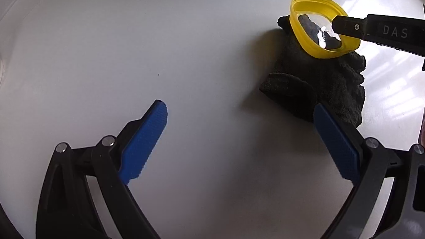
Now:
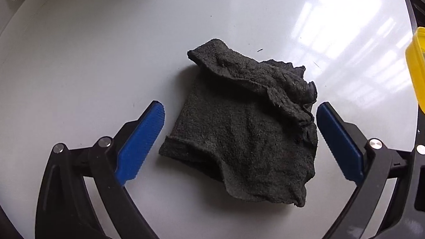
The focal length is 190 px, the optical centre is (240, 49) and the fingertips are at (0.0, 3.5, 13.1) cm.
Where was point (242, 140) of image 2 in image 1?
[324, 83]
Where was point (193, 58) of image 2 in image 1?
[283, 23]
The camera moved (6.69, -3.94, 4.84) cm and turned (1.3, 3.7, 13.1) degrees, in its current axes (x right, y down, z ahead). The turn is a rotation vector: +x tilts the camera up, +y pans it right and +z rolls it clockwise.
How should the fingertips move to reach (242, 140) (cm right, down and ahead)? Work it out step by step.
Same point in image 1: (324, 83)
Lens distortion: too large to triangulate
Estimated depth: about 10.7 cm
Right of the camera: about 0.1 cm
Down from the camera: about 5.6 cm
Offset = (right, down, depth) - fingertips = (0.1, 5.6, 10.7) - (0.0, 3.5, 13.1) = (0.1, 2.1, -2.4) cm
Is that point where the fingertips would close? maybe
